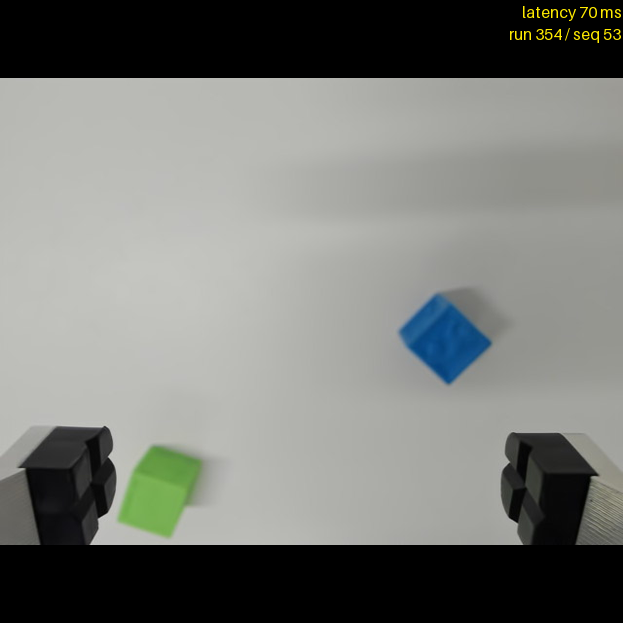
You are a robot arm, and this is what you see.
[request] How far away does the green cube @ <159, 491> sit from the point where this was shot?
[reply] 43.8 cm.
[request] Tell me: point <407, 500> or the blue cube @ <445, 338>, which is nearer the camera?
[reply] The blue cube @ <445, 338>.
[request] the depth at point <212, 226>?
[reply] 44.1 cm.
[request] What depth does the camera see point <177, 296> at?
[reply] 45.6 cm.
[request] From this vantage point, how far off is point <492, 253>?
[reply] 45.5 cm.
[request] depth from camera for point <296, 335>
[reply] 47.3 cm.
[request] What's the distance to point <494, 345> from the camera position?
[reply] 46.5 cm.
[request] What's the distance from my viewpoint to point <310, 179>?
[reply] 43.1 cm.
